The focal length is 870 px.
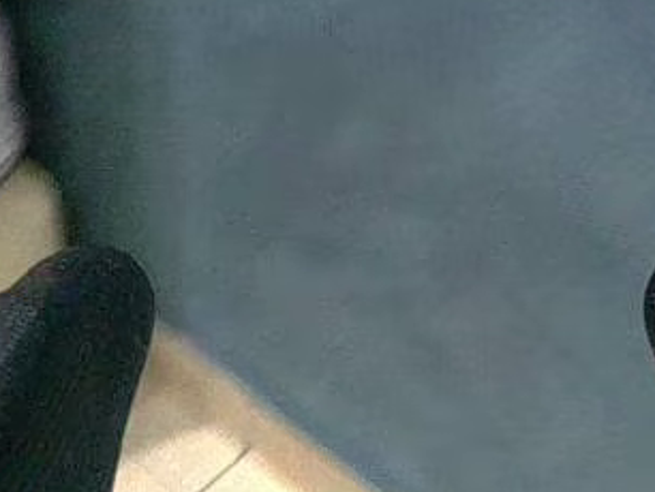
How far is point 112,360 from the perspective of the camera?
89 mm

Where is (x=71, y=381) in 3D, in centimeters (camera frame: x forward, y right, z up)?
(7.7, -2.2, -1.2)

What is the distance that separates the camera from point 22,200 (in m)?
0.81

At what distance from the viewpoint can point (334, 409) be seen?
826 millimetres

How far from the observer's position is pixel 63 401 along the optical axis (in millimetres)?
75

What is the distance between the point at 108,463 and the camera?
89mm

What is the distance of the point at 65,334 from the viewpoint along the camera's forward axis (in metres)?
0.08

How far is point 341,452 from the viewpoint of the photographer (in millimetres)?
856

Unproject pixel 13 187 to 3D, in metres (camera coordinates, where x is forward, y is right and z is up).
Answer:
(0.795, -0.285, 0.053)

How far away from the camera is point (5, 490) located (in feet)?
0.21

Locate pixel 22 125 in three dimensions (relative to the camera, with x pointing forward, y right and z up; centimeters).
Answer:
(77.8, -27.2, 10.8)

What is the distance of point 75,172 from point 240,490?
37.8cm

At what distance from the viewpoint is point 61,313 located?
8.0 centimetres
